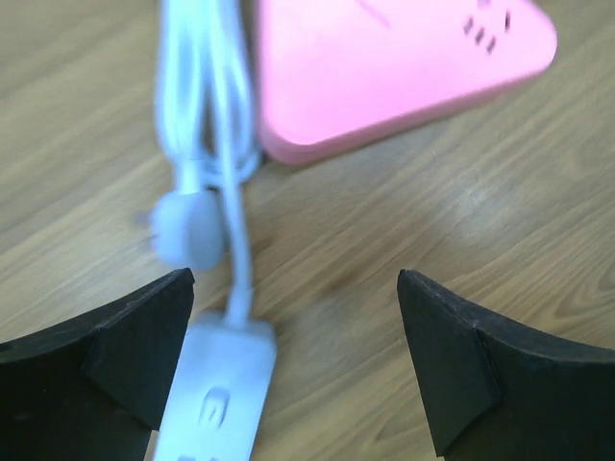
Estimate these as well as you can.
Is distance camera to the spot at pixel (27, 48) smaller than 20 in? Yes or no? -> Yes
Is distance camera to the spot at pixel (347, 295) smaller than 3.3 in? Yes or no? -> No
Is distance camera to the spot at pixel (311, 353) smaller than 3.9 in? Yes or no? -> No
Is distance camera to the spot at pixel (71, 116) smaller than 10 in? Yes or no? -> Yes
Is distance camera to the spot at pixel (454, 204) smaller than 18 in? Yes or no? -> Yes
Is distance camera to the spot at pixel (520, 187) smaller than 10 in? Yes or no? -> Yes
Report the depth value at the spot at pixel (581, 139). -> About 7.9 in
